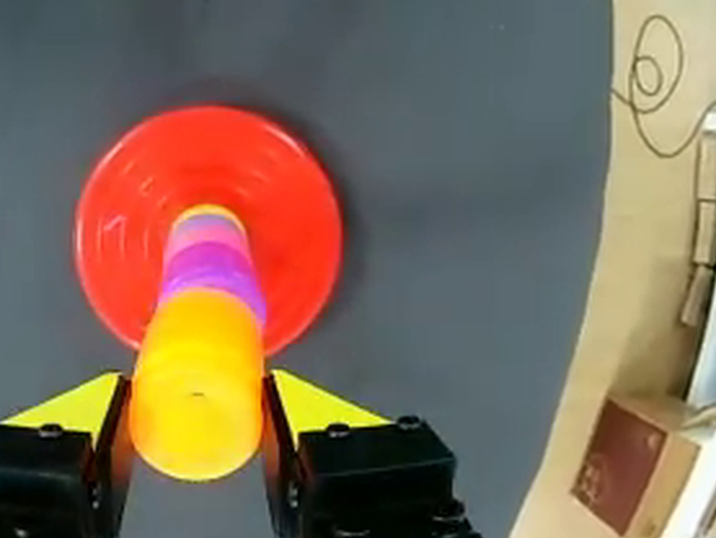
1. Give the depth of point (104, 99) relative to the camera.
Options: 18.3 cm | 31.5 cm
31.5 cm
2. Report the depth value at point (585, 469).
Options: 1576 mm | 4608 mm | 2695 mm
1576 mm
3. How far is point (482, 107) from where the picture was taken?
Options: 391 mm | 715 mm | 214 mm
391 mm
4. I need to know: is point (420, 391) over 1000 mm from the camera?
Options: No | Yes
No
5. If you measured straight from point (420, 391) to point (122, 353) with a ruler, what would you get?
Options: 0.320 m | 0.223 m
0.223 m
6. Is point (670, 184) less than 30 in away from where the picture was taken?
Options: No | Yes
No
